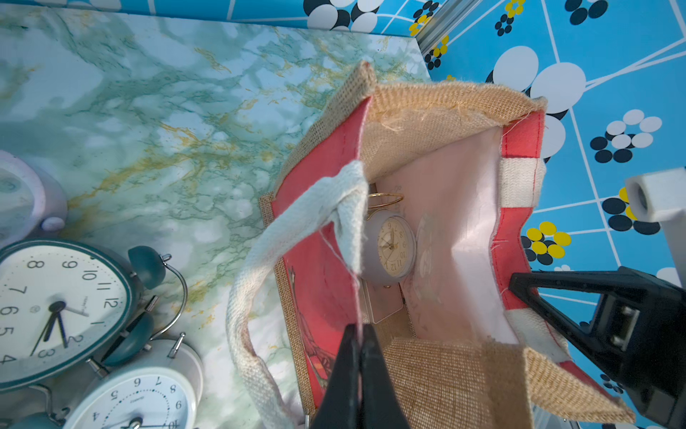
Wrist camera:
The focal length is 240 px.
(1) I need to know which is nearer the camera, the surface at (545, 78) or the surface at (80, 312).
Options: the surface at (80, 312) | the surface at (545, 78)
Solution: the surface at (80, 312)
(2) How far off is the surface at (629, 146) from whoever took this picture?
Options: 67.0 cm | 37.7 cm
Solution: 37.7 cm
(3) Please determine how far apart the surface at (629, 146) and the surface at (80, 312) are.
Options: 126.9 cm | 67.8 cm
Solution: 67.8 cm
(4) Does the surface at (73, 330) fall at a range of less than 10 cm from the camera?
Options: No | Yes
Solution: No
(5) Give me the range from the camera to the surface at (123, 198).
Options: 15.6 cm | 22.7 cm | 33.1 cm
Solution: 22.7 cm
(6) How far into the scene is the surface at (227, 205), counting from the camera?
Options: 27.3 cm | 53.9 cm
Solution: 27.3 cm
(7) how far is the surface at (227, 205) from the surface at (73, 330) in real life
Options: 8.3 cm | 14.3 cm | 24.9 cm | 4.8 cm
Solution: 14.3 cm
